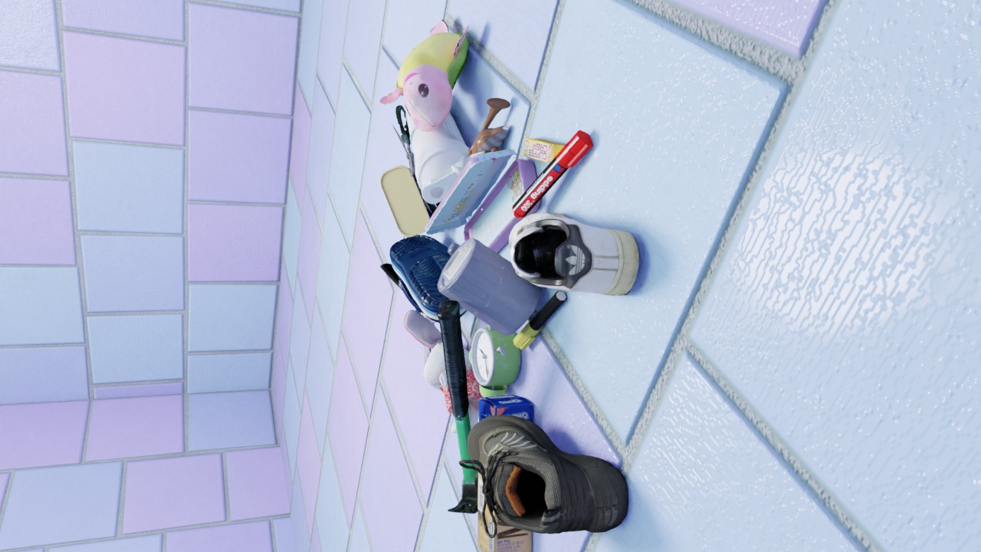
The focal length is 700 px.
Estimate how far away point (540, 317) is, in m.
0.86
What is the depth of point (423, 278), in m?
1.08
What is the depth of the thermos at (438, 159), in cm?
111.3
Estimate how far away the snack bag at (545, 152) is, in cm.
86.2
